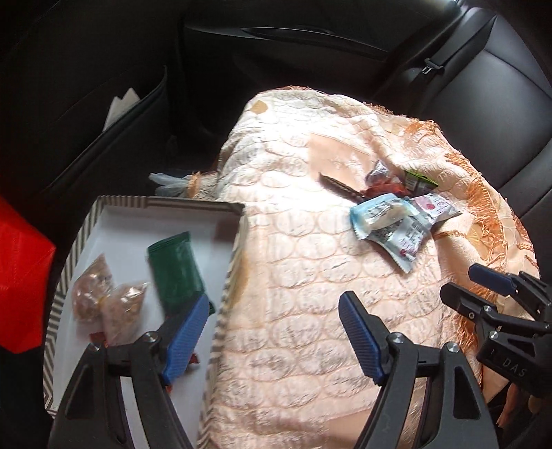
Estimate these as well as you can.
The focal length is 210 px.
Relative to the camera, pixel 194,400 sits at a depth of 0.138 m.
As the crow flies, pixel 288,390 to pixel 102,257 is 0.240 m.
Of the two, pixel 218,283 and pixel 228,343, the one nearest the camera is pixel 228,343.
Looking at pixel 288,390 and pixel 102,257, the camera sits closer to pixel 288,390.
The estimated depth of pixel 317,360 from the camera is 0.154 m.
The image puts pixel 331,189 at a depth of 0.288 m.
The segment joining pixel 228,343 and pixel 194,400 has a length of 0.068 m.
